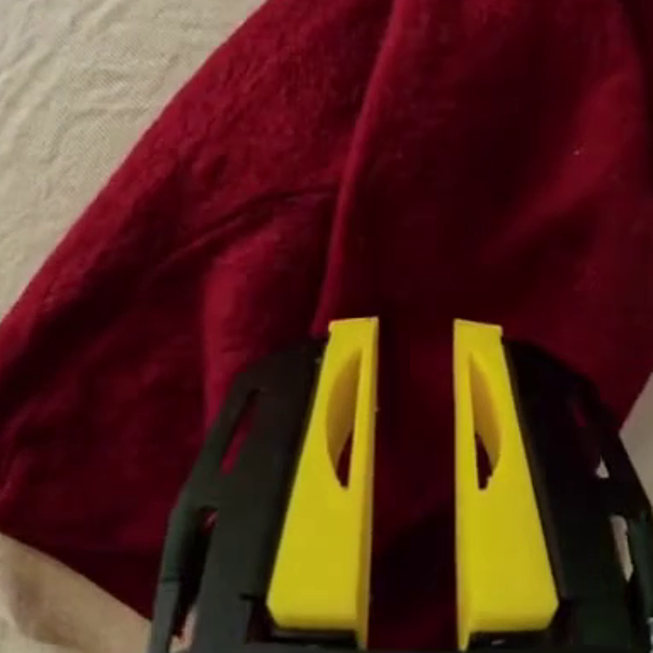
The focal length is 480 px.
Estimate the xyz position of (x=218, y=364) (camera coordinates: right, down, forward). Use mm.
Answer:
(-45, 15, 195)

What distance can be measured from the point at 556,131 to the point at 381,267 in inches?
4.14

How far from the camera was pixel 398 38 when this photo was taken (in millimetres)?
185

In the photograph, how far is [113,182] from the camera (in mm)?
216

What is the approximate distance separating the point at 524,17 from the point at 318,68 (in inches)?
3.98

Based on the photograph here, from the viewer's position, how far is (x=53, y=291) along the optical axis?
21.3cm

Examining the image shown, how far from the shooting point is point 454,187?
0.624ft

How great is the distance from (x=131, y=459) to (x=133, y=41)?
9.17 inches

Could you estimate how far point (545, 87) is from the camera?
0.189 m

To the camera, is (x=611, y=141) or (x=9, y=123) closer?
(x=611, y=141)

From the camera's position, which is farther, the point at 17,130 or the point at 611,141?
the point at 17,130

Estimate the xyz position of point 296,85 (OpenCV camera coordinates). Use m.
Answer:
(-0.016, -0.107, 0.201)

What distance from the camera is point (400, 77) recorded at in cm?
18.3

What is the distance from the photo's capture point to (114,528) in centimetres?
22.1

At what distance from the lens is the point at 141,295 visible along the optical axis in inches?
8.45

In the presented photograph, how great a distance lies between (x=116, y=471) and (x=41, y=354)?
0.067 meters

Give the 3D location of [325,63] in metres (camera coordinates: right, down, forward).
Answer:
(-0.004, -0.119, 0.201)

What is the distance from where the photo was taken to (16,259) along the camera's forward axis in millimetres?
249

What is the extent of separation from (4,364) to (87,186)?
4.10 inches

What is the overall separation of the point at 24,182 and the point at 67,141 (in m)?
0.035
